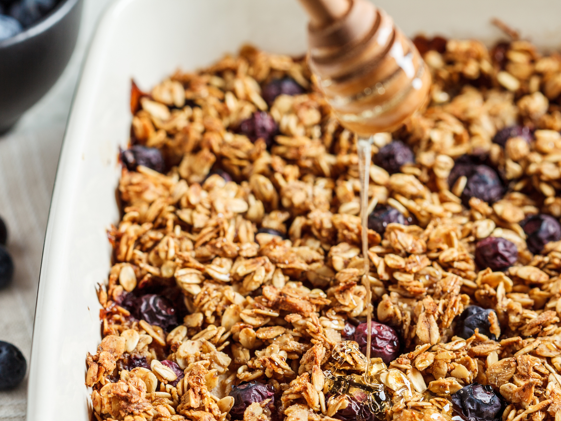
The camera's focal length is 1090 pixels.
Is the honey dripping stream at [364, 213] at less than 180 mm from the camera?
no
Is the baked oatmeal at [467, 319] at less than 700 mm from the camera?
yes
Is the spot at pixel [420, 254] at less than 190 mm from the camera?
no
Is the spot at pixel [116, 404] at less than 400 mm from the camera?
yes
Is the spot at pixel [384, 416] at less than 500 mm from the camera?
yes
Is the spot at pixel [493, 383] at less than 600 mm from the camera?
yes
